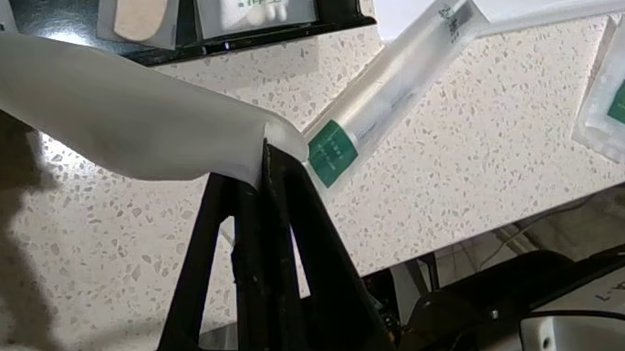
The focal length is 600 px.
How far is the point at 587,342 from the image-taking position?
55.7cm

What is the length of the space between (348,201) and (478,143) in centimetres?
11.0

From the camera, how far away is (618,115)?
0.480 meters

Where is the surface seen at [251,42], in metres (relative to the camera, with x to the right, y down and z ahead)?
(-0.033, -0.069, 0.311)

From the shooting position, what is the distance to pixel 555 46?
45.5cm

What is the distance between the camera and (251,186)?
0.116 m

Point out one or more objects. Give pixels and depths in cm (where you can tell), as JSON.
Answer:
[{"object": "clear-wrapped toothbrush packet", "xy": [107, 108]}, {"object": "white sachet", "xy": [620, 104], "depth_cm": 47.9}]

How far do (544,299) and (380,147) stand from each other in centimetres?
33.0

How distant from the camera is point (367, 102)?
356 millimetres

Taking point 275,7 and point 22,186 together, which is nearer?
point 22,186

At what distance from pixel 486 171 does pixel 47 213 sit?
0.287m

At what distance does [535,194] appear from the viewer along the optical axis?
1.482 ft

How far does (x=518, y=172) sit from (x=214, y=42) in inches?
9.65

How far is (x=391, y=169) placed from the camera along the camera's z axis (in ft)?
1.247

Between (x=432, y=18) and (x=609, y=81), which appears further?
(x=609, y=81)

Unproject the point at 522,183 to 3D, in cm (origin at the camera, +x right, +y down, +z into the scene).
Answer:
(14.2, 0.6, 44.4)

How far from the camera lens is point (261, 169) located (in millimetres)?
117

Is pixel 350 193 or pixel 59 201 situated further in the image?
pixel 350 193
